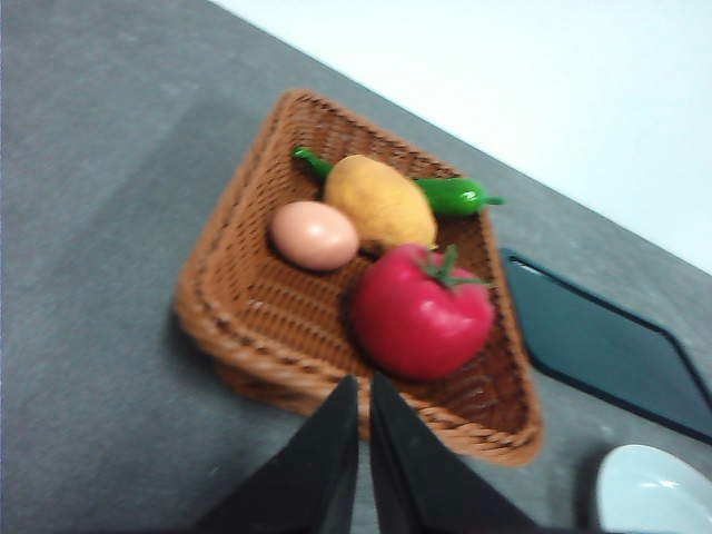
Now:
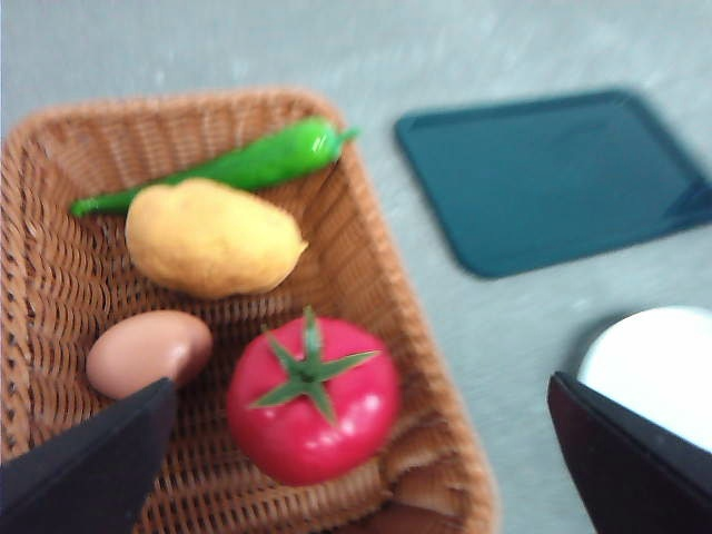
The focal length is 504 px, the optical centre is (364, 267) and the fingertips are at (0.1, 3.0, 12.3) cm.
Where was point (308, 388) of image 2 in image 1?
[439, 277]
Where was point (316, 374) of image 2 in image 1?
[446, 277]
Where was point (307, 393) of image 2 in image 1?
[438, 279]
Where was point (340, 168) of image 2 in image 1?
[476, 219]
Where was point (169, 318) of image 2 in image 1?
[340, 218]
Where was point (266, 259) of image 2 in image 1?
[416, 227]
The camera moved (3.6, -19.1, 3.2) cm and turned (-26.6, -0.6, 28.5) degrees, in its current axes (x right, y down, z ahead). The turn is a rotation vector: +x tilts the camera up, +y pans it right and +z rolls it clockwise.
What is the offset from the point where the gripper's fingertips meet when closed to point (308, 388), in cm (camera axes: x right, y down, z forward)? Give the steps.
Same point in image 1: (439, 277)
Lens distortion: small
Without the rotation = (439, 277) rotated by (26.6, 0.6, -28.5) degrees = (386, -8)
Parallax in y = -8 - 388 = -396 px
Pixels from centre = -8 - 267 = -275 px
Depth = (focal length * move down - pixels from centre * move ahead) / parallax = (504 * (-19.1) - (-275) * 3.2) / (-396) = (-9626.4 - (-880)) / (-396) = -8746.4 / (-396) = 22.1 cm
Right of the camera = (x - centre x) * depth / focal length = (308 - 364) * 22.1 / 504 = -2.5 cm
Down from the camera = (y - centre y) * depth / focal length = (388 - 267) * 22.1 / 504 = 5.3 cm
Offset = (right, down, depth) - fingertips = (-2.5, 5.3, 22.1) - (0.1, 3.0, 12.3) = (-2.6, 2.3, 9.8) cm
If I closed now, would that point be between the fingertips? no
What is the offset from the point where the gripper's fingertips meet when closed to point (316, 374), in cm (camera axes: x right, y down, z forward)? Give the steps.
Same point in image 1: (446, 277)
Lens distortion: small
Without the rotation = (446, 277) rotated by (26.6, 0.6, -28.5) degrees = (393, -12)
Parallax in y = -12 - 374 = -386 px
Pixels from centre = -12 - 267 = -279 px
Depth = (focal length * move down - pixels from centre * move ahead) / parallax = (504 * (-19.1) - (-279) * 3.2) / (-386) = (-9626.4 - (-892.8)) / (-386) = -8733.6 / (-386) = 22.6 cm
Right of the camera = (x - centre x) * depth / focal length = (316 - 364) * 22.6 / 504 = -2.2 cm
Down from the camera = (y - centre y) * depth / focal length = (374 - 267) * 22.6 / 504 = 4.8 cm
Offset = (right, down, depth) - fingertips = (-2.2, 4.8, 22.6) - (0.1, 3.0, 12.3) = (-2.3, 1.8, 10.3) cm
If I closed now, would that point be between the fingertips? no
